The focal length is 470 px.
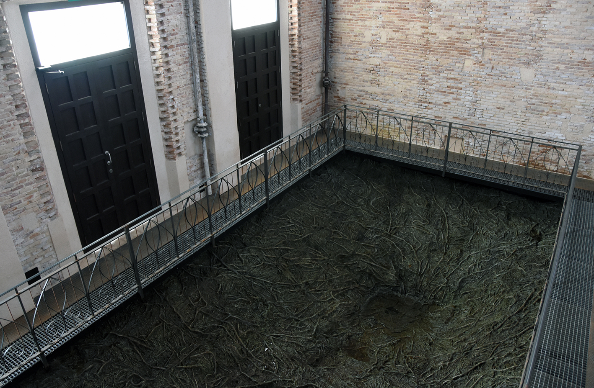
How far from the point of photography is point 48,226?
603 centimetres

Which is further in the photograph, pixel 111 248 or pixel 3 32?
pixel 111 248

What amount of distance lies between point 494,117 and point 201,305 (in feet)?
21.6

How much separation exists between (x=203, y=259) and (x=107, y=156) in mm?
1999

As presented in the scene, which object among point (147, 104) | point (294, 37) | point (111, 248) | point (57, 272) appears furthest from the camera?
point (294, 37)

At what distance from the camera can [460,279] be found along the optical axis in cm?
664

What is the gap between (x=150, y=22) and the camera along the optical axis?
269 inches

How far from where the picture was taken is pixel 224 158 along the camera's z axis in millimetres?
8484

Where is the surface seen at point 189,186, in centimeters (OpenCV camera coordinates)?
(-184, -14, 813)

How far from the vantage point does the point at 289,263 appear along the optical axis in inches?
268

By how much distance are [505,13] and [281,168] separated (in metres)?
4.83

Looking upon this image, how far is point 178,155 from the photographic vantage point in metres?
7.64

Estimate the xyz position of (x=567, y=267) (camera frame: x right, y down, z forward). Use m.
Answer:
(3.57, 0.97, 6.25)

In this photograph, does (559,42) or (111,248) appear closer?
(111,248)

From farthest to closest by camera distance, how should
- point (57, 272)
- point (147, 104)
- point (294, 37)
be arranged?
point (294, 37) > point (147, 104) > point (57, 272)

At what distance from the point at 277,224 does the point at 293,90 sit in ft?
12.4

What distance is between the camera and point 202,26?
24.3ft

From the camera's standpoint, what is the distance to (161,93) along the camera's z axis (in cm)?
719

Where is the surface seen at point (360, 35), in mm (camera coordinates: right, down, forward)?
(1349, -3376, 10102)

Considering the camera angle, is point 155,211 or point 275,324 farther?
point 155,211

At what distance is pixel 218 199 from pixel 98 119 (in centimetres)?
249

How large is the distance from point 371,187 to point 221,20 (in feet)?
12.6

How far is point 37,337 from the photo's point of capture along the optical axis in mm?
5184
